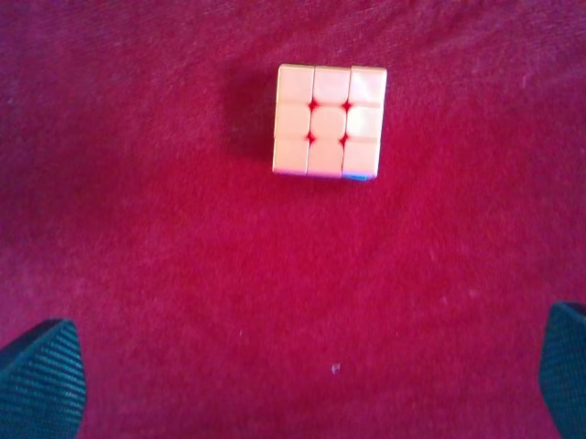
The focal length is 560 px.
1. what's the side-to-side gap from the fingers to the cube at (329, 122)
Right: 1.6 centimetres
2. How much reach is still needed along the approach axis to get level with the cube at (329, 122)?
Around 18.8 centimetres
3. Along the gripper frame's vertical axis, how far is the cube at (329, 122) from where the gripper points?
Up: 0.4 centimetres
